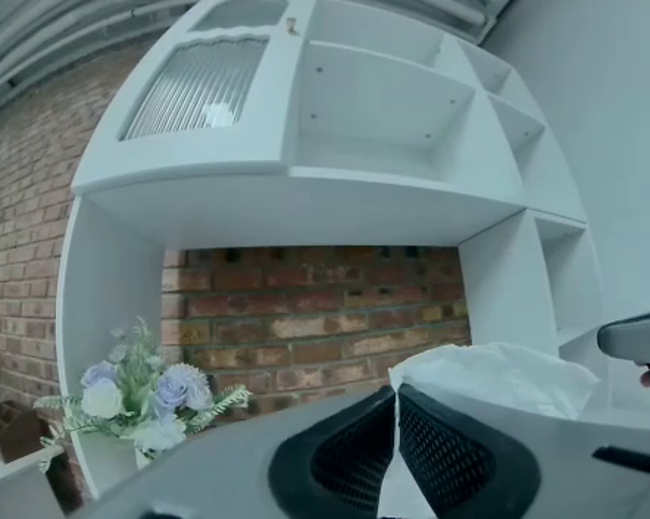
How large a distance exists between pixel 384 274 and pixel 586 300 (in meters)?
0.535

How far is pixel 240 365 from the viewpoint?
0.467 meters

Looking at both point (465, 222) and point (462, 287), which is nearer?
point (465, 222)

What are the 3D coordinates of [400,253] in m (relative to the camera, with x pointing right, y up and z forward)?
(0.196, 0.017, 0.556)

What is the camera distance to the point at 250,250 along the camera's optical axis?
0.534 m

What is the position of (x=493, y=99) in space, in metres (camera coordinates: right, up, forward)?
(0.371, 0.403, 0.371)

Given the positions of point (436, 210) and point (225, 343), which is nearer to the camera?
point (436, 210)

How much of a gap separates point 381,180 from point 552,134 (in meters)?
0.617

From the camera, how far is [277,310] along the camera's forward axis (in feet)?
1.651

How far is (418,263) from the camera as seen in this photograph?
55.2 cm

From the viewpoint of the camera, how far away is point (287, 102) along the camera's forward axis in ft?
0.843

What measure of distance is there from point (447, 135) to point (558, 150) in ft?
1.062

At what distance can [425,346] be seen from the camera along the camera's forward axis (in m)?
0.496

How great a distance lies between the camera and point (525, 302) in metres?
0.287

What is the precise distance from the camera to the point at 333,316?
0.506 metres

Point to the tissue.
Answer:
(499, 377)

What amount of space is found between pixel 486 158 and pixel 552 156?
0.287 m

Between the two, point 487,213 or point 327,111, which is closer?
point 487,213
